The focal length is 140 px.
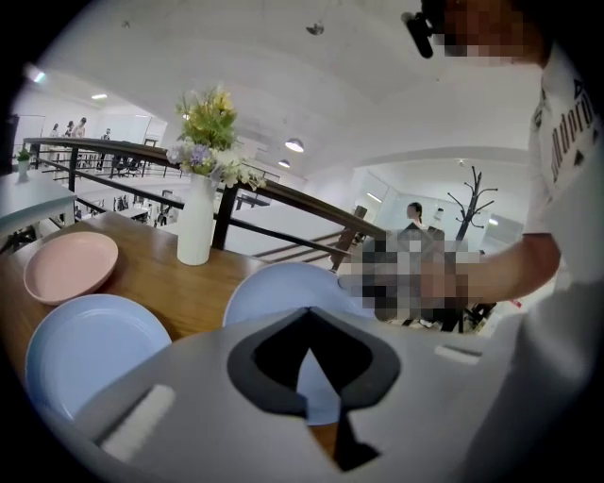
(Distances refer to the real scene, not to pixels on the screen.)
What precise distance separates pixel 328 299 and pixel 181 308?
0.963ft

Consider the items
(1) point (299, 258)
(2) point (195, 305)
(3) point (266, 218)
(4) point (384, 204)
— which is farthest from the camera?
(4) point (384, 204)

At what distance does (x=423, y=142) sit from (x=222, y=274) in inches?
89.25

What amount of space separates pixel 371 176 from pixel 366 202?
2.211 feet

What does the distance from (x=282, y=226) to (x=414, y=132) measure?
2376 mm

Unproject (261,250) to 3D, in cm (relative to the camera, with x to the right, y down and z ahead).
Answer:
(-69.9, 21.1, 226.5)

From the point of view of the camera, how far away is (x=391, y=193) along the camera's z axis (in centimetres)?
351.4

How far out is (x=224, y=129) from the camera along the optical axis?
0.780 feet

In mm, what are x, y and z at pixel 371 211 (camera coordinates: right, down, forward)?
(1837, -713, 3647)

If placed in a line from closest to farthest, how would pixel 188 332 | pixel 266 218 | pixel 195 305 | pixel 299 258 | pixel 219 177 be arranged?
pixel 188 332 → pixel 195 305 → pixel 219 177 → pixel 266 218 → pixel 299 258

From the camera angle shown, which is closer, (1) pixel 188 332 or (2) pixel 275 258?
(1) pixel 188 332

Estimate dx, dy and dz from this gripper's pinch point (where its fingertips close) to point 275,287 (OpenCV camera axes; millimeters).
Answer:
(-56, 28, 113)

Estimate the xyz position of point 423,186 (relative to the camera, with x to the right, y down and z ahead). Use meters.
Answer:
(2.678, -1.161, 2.537)

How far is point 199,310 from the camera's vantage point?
0.224m

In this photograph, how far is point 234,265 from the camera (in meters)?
0.415

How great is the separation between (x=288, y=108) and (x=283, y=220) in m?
3.364

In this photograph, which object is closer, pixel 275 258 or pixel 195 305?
pixel 195 305

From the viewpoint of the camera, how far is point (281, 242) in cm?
227.0

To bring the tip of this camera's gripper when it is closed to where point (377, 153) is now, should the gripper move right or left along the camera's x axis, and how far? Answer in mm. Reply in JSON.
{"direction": "right", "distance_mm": 1235}

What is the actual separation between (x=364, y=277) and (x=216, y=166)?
37.7cm

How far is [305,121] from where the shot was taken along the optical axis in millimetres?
3387

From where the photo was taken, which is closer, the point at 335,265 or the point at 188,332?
the point at 188,332

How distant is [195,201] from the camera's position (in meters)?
0.290

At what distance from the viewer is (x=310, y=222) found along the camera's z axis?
7.534ft

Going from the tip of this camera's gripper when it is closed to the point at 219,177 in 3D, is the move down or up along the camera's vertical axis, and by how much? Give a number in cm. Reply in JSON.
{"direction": "up", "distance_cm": 19.0}

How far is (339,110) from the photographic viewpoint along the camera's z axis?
2661mm

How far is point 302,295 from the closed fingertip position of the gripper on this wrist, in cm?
15.1
